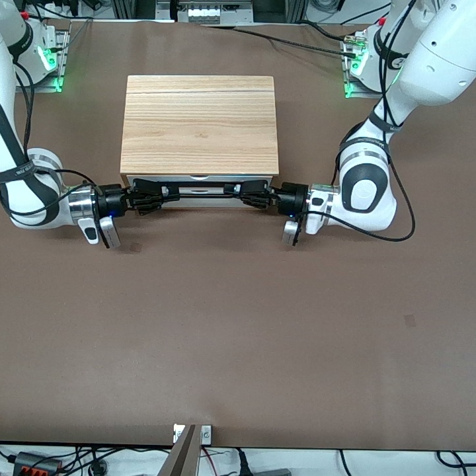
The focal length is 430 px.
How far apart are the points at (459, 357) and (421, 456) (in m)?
0.244
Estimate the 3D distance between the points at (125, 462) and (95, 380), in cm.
19.0
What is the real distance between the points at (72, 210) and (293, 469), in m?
0.743
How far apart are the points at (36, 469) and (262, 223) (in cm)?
77.1
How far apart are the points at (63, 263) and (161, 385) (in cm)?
39.1
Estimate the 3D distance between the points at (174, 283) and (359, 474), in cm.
59.5
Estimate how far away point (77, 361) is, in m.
1.016
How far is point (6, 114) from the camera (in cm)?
71.9
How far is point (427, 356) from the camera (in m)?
1.021
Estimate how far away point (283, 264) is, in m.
1.097
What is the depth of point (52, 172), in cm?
85.1
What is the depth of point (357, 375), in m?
1.008
